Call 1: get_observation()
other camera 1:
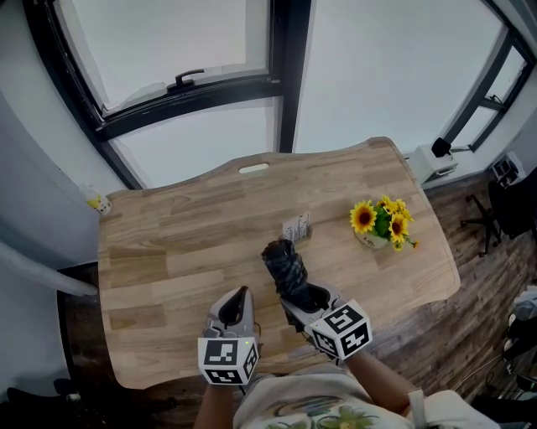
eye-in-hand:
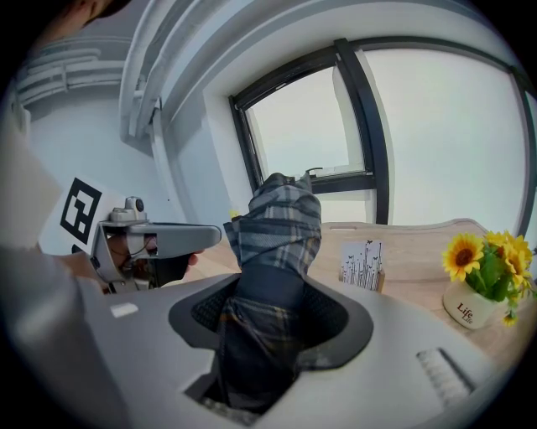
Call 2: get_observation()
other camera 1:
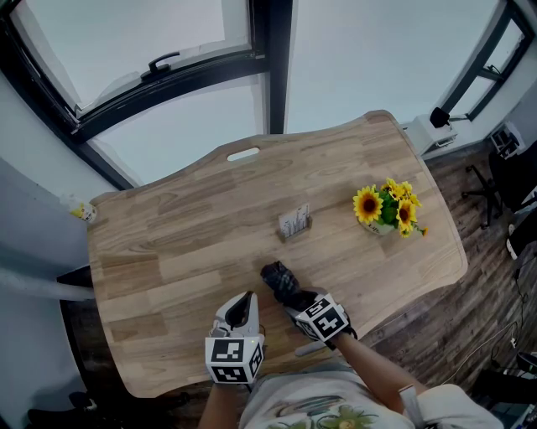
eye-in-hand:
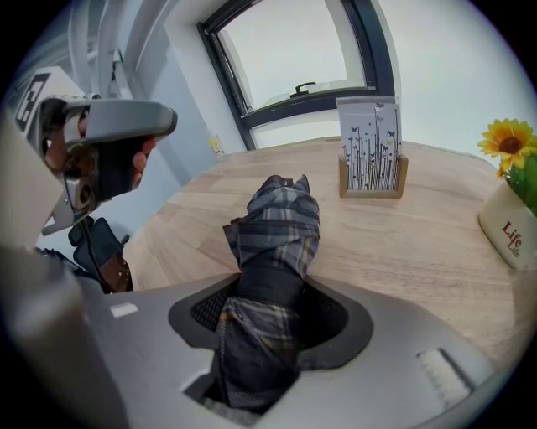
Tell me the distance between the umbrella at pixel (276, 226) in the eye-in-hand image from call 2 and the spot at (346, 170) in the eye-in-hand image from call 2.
Straight-line distance, the umbrella at pixel (276, 226) in the eye-in-hand image from call 2 to the spot at (346, 170) in the eye-in-hand image from call 2: 15.3 cm.

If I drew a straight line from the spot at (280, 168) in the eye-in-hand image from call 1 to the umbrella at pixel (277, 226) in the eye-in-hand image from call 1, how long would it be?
Measured point to point, the spot at (280, 168) in the eye-in-hand image from call 1 and the umbrella at pixel (277, 226) in the eye-in-hand image from call 1 are 93.9 cm apart.

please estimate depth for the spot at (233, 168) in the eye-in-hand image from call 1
From where the picture was taken, the spot at (233, 168) in the eye-in-hand image from call 1 is about 89.0 cm away.

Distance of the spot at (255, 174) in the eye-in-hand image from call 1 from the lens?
The camera's distance to the spot at (255, 174) in the eye-in-hand image from call 1 comes out to 100.9 cm.

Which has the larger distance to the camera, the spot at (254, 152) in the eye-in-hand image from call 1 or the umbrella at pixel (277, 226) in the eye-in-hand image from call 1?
For the spot at (254, 152) in the eye-in-hand image from call 1 versus the umbrella at pixel (277, 226) in the eye-in-hand image from call 1, the deeper object is the spot at (254, 152) in the eye-in-hand image from call 1.

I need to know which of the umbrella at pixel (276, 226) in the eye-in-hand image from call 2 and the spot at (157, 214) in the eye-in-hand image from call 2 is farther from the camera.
Of the umbrella at pixel (276, 226) in the eye-in-hand image from call 2 and the spot at (157, 214) in the eye-in-hand image from call 2, the one sitting further away is the spot at (157, 214) in the eye-in-hand image from call 2.

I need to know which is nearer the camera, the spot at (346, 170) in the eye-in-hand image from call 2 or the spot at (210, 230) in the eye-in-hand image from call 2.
Of the spot at (210, 230) in the eye-in-hand image from call 2 and the spot at (346, 170) in the eye-in-hand image from call 2, the one nearer the lens is the spot at (346, 170) in the eye-in-hand image from call 2.

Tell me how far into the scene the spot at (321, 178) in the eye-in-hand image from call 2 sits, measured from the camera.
The camera is separated from the spot at (321, 178) in the eye-in-hand image from call 2 by 24.3 cm.

